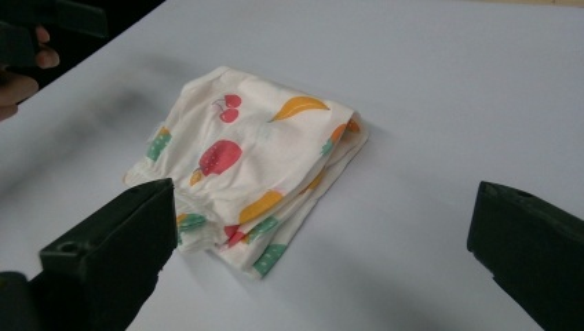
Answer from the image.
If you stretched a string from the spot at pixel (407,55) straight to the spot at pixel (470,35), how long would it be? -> 5.2 cm.
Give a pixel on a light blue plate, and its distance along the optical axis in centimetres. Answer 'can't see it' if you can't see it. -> can't see it
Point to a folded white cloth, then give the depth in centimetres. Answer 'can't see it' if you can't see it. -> (255,166), 20.1 cm
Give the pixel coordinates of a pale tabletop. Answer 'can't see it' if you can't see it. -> (446,88)
